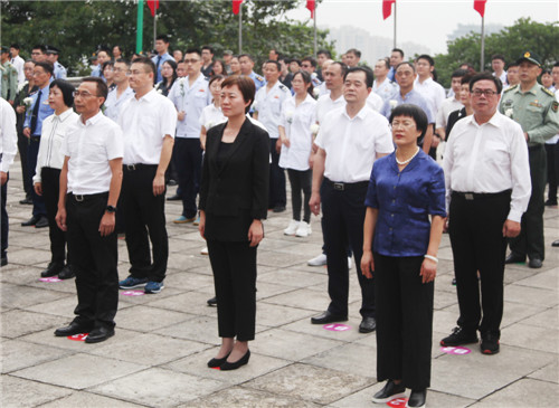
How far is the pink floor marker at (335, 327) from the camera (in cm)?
666.8
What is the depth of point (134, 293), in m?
7.766
